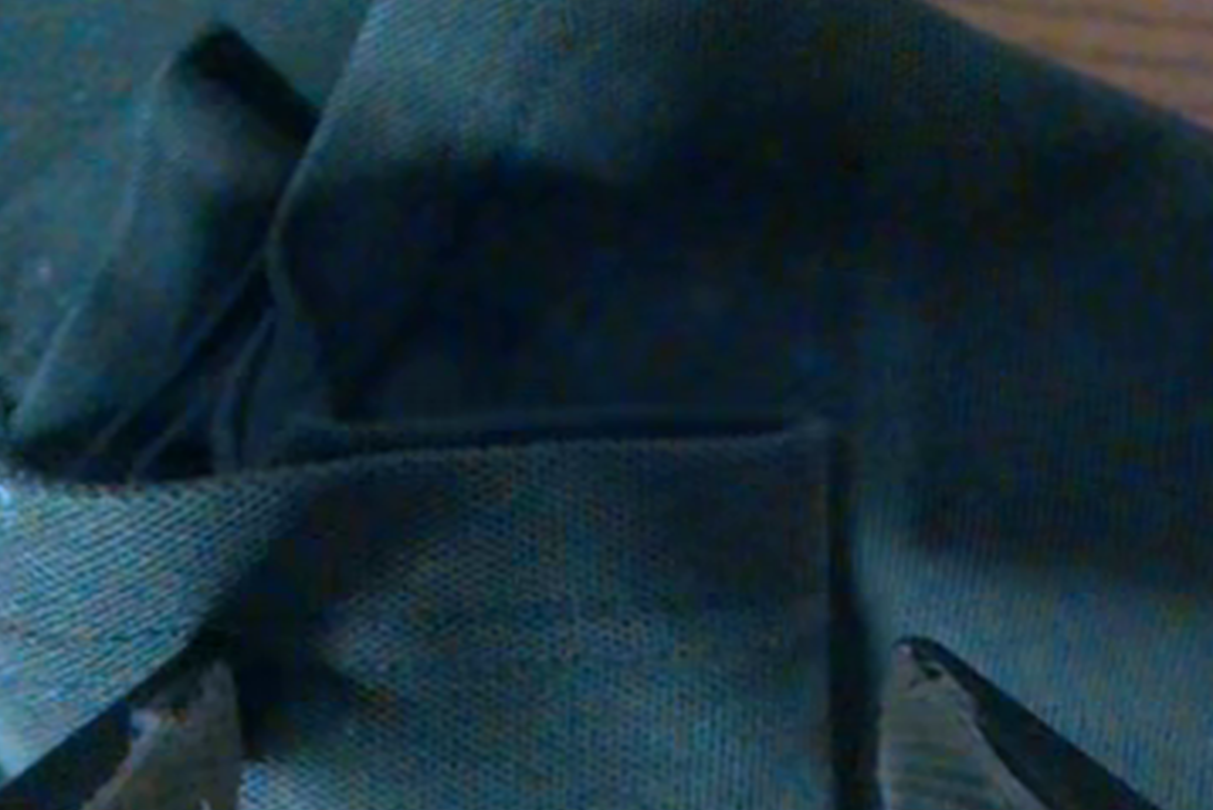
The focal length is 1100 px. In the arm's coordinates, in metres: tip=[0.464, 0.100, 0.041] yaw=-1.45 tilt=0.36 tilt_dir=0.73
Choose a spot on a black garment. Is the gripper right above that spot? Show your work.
Black garment: pixel (736, 340)
Where the gripper would land: (553, 734)
Gap right in the picture ≈ 0.013 m
Gap up in the picture ≈ 0.030 m
Picture right, in the arm's axes = (cos(yaw), sin(yaw)) = (cos(-1.45), sin(-1.45)) = (0.121, -0.993)
Picture up, in the arm's axes = (-sin(yaw), cos(yaw)) = (0.993, 0.121)
Move = gap right × picture right + gap up × picture up = 0.013 × (0.121, -0.993) + 0.030 × (0.993, 0.121) = (0.031, -0.009) m
Goal = tip + move = (0.464, 0.100) + (0.031, -0.009) = (0.495, 0.091) m
Length of the move = √(0.031² + (-0.009)²) = 0.032 m
Lined up (within 0.02 m)? 0.032 ≥ 0.02, so no
